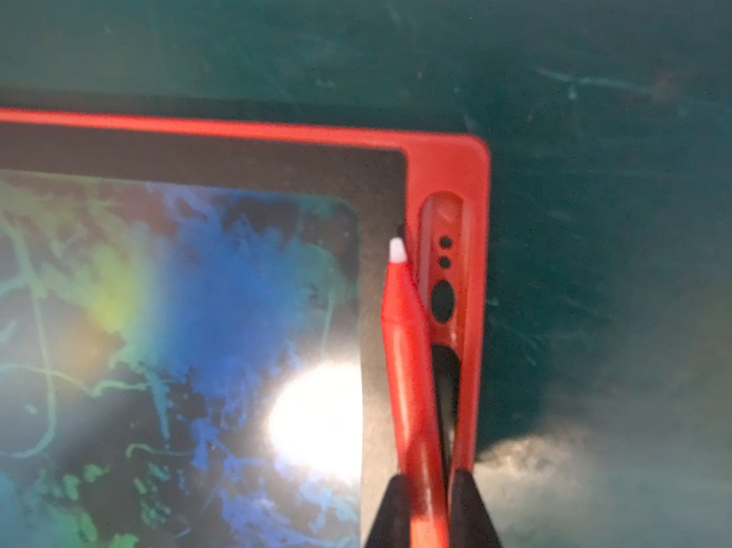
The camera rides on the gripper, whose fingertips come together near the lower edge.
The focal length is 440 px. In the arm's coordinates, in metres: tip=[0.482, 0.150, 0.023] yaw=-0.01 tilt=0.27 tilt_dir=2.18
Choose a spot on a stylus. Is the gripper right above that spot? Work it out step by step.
Stylus: at (406, 347)
Where the gripper would land: (424, 505)
Offset right in the picture ≈ -0.003 m
Offset up in the picture ≈ 0.037 m
Picture right, in the arm's axes = (cos(yaw), sin(yaw)) = (cos(-0.01), sin(-0.01)) = (1.000, -0.010)
Picture up, in the arm's axes = (-sin(yaw), cos(yaw)) = (0.010, 1.000)
Move = offset right × picture right + offset up × picture up = -0.003 × (1.000, -0.010) + 0.037 × (0.010, 1.000) = (-0.003, 0.037) m
Target = tip + move = (0.482, 0.150) + (-0.003, 0.037) = (0.479, 0.187) m
Distance to move = √((-0.003)² + 0.037²) = 0.037 m
Lined up (within 0.02 m)? 0.037 ≥ 0.02, so no
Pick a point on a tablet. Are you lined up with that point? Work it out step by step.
Tablet: at (131, 121)
Where the gripper would land: (424, 505)
Offset right in the picture ≈ -0.063 m
Offset up in the picture ≈ 0.074 m
Picture right, in the arm's axes = (cos(yaw), sin(yaw)) = (cos(-0.01), sin(-0.01)) = (1.000, -0.010)
Picture up, in the arm's axes = (-sin(yaw), cos(yaw)) = (0.010, 1.000)
Move = offset right × picture right + offset up × picture up = -0.063 × (1.000, -0.010) + 0.074 × (0.010, 1.000) = (-0.062, 0.075) m
Target = tip + move = (0.482, 0.150) + (-0.062, 0.075) = (0.420, 0.225) m
Distance to move = √((-0.062)² + 0.075²) = 0.097 m
Lined up (within 0.02 m)? 0.097 ≥ 0.02, so no
